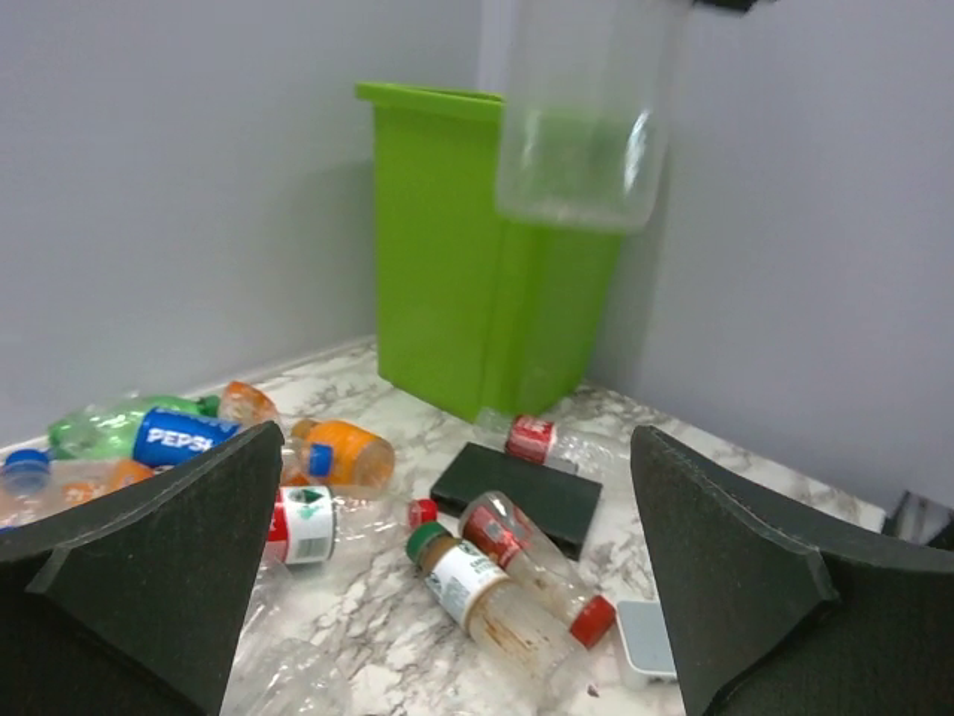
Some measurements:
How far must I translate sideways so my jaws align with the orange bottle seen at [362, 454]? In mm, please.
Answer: Roughly 109mm left.
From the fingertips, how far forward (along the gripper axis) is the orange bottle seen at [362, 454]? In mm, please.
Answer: Approximately 217mm.
